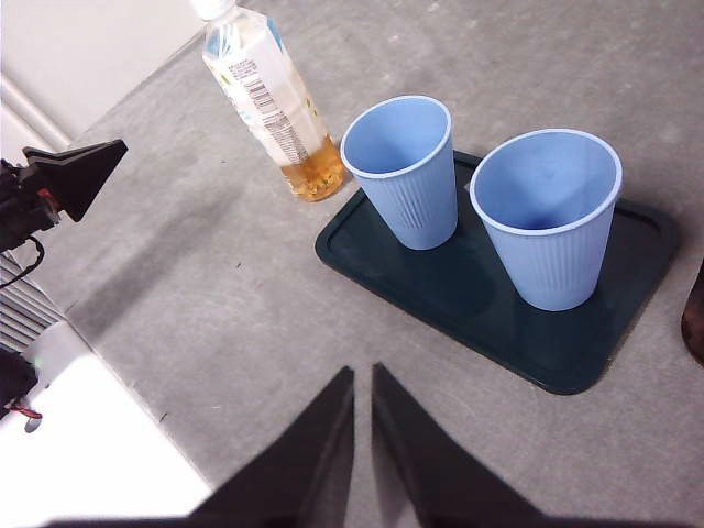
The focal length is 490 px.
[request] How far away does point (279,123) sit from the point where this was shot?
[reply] The photo places point (279,123) at a depth of 42.7 cm.
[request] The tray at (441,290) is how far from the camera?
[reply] The distance between the lens and the tray at (441,290) is 39.7 cm.
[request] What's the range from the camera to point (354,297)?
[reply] Point (354,297) has a depth from the camera of 42.8 cm.
